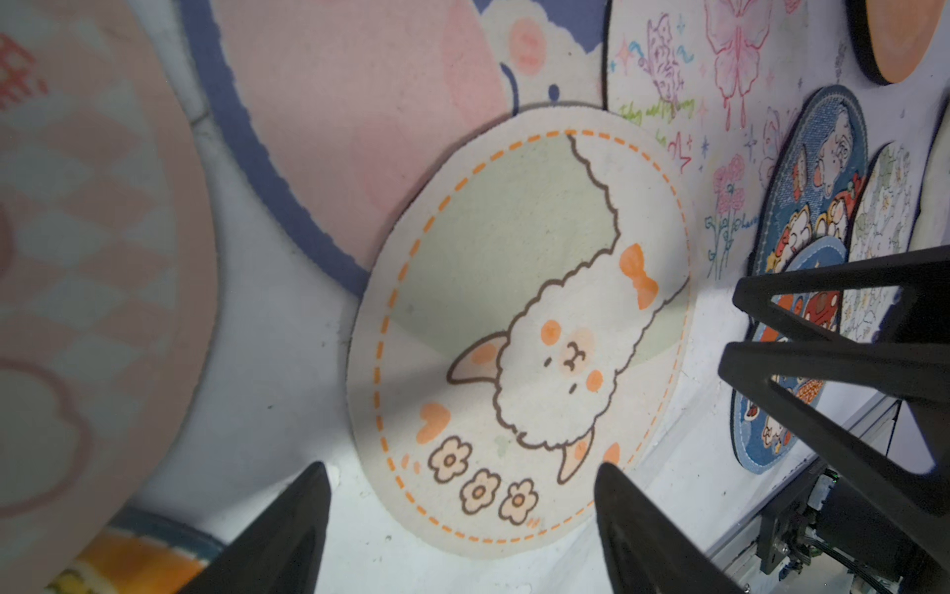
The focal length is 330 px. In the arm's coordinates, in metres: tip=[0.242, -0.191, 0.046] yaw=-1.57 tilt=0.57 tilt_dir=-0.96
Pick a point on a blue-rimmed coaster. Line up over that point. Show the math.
Blue-rimmed coaster: at (334, 128)
Where the gripper would land: (433, 431)
Offset right in the picture ≈ -0.028 m
Offset up in the picture ≈ 0.091 m
Picture right, in the arm's axes = (cos(yaw), sin(yaw)) = (cos(-1.57), sin(-1.57)) = (0.001, -1.000)
Picture up, in the arm's axes = (-sin(yaw), cos(yaw)) = (1.000, 0.001)
Move = offset right * picture right + offset up * picture up = -0.028 * (0.001, -1.000) + 0.091 * (1.000, 0.001) = (0.091, 0.028) m
New position = tip + move = (0.242, -0.191) + (0.091, 0.028) = (0.333, -0.163) m
Length of the move = sqrt(0.091^2 + 0.028^2) = 0.095 m
Lined up to begin with (within 0.02 m)? 0.095 >= 0.02, so no
